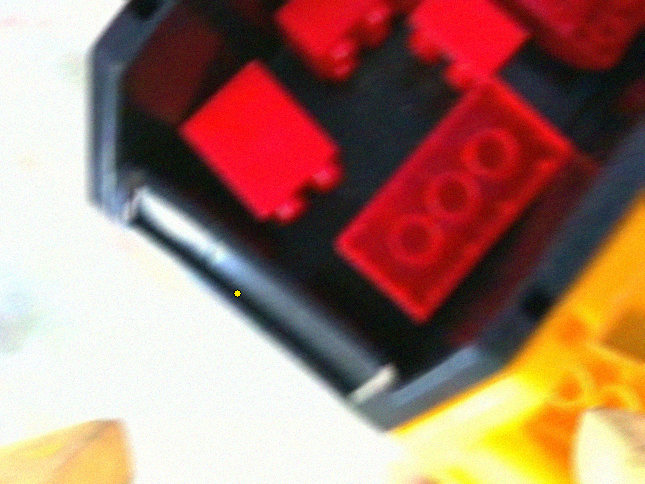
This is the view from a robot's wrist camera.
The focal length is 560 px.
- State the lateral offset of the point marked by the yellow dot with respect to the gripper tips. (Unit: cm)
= 3.4 left
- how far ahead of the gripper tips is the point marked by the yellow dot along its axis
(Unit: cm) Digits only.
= 7.8
